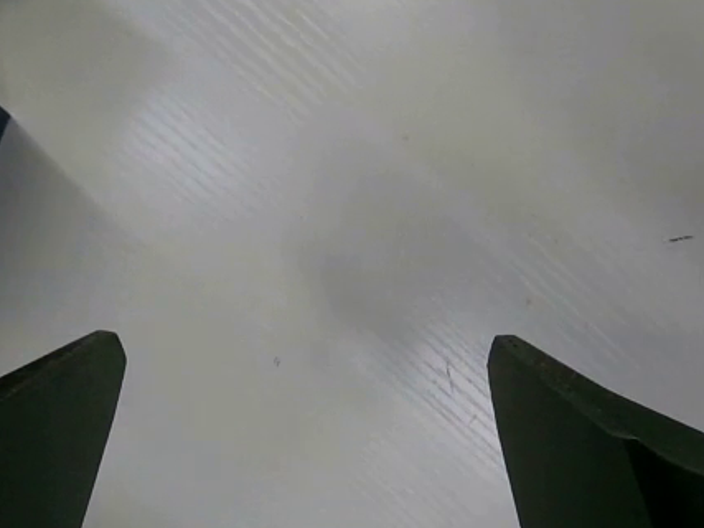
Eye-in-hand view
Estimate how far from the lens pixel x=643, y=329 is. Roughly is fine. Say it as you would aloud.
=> twenty-four centimetres
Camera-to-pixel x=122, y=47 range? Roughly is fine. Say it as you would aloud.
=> twenty-three centimetres
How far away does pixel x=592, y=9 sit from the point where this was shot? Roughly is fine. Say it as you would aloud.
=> twenty centimetres
